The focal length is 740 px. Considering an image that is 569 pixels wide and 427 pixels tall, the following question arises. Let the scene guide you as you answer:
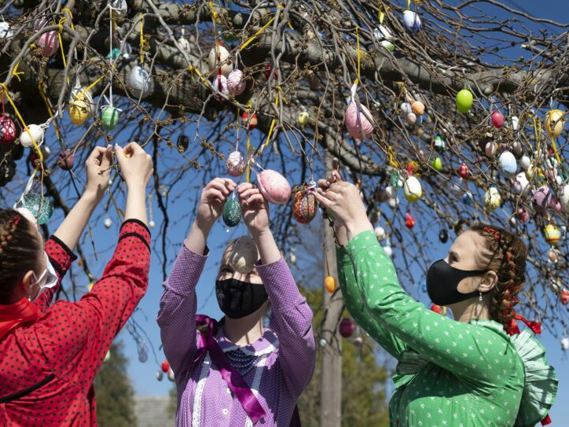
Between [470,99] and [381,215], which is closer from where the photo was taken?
[470,99]

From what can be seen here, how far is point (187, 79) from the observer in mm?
3071

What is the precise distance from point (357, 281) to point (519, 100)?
4.03 ft

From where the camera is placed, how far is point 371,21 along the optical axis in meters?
2.82

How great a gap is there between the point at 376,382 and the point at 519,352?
12436 millimetres

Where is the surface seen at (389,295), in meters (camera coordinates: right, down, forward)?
(0.24, 0.18, 1.66)

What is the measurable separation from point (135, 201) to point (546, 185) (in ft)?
5.45

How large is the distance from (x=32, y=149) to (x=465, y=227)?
2088mm

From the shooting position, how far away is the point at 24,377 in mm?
1481

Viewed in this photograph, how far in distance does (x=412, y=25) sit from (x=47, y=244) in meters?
1.49

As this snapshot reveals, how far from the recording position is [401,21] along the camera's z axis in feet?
9.49

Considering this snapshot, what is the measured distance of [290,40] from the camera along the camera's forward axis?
8.79 ft

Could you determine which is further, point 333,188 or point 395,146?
point 395,146

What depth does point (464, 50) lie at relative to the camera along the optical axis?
3.11 metres

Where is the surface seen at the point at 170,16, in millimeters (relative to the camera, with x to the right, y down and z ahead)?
(-466, -800, 3024)

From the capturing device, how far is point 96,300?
1588 millimetres

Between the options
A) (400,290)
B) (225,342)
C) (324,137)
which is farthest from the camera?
(324,137)

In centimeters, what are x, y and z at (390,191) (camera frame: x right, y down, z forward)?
(37, -8, 259)

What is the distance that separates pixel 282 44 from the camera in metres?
2.52

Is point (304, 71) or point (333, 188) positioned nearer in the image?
point (333, 188)

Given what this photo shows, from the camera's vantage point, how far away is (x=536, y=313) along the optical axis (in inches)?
146

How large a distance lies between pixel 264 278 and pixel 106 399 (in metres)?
15.8

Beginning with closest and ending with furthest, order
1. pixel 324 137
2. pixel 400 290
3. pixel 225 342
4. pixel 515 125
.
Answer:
pixel 400 290 → pixel 225 342 → pixel 515 125 → pixel 324 137
